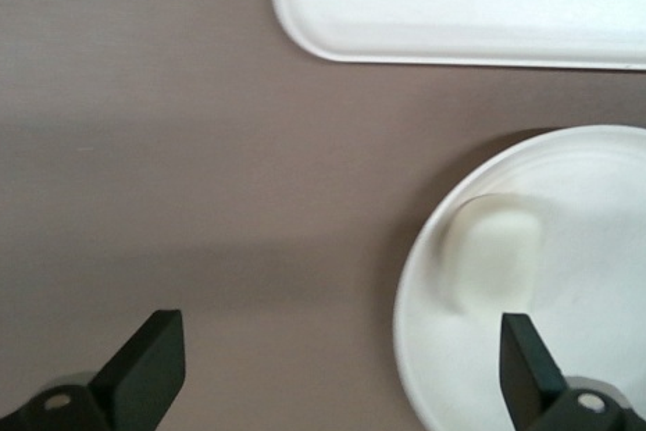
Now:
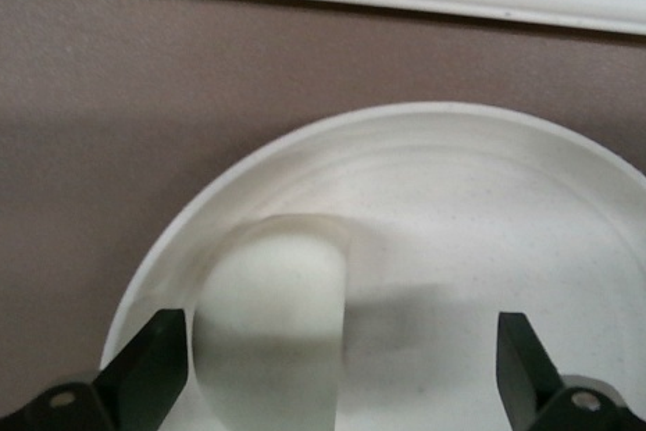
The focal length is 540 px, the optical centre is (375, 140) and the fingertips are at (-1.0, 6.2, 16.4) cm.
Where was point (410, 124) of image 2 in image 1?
[571, 138]
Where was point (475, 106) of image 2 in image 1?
[612, 125]
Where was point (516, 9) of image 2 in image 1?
[631, 62]
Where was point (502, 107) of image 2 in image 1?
[627, 125]
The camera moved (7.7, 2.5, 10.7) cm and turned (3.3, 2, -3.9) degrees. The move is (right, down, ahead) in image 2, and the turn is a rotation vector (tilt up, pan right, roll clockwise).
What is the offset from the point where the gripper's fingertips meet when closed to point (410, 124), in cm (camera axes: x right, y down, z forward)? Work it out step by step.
In image 1: (571, 138)
Lens distortion: small
Without the rotation = (571, 138) rotated by (-3.3, -2, 3.9) degrees = (549, 182)
Parallax in x = 549 - 410 = 139 px
Pixels from centre = 549 - 375 = 174 px
Depth = (focal length · move right - pixels from centre · move ahead) / parallax = (540 · 7.7 - 174 · 10.7) / 139 = (4158 - 1861.8) / 139 = 2296.2 / 139 = 16.5 cm
Right of the camera = (x - centre x) · depth / focal length = (410 - 375) · 16.5 / 540 = 1.1 cm
Down from the camera = (y - centre y) · depth / focal length = (124 - 140) · 16.5 / 540 = -0.5 cm
From the fingertips = (right, down, depth) - fingertips = (1.1, -0.5, 16.5) - (-1.0, 6.2, 16.4) = (2.1, -6.7, 0.1) cm
Between the fingers? no
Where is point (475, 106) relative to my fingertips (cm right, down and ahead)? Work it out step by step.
In image 1: (612, 125)
Lens distortion: small
Without the rotation = (612, 125) rotated by (-3.3, -2, 3.9) degrees = (589, 171)
Parallax in x = 589 - 475 = 114 px
Pixels from centre = 589 - 375 = 214 px
Depth = (focal length · move right - pixels from centre · move ahead) / parallax = (540 · 7.7 - 214 · 10.7) / 114 = (4158 - 2289.8) / 114 = 1868.2 / 114 = 16.4 cm
Right of the camera = (x - centre x) · depth / focal length = (475 - 375) · 16.4 / 540 = 3.0 cm
Down from the camera = (y - centre y) · depth / focal length = (106 - 140) · 16.4 / 540 = -1.0 cm
From the fingertips = (right, down, depth) - fingertips = (3.0, -1.0, 16.4) - (-1.0, 6.2, 16.4) = (4.0, -7.2, 0.0) cm
Between the fingers? no
